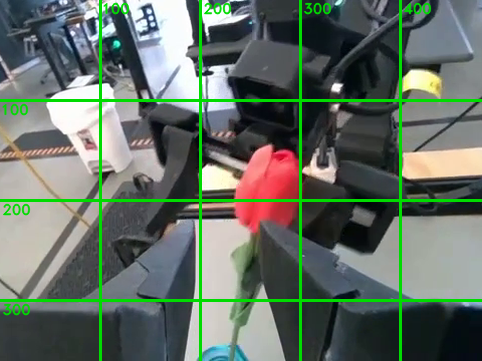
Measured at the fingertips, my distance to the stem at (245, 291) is 6.7 cm.
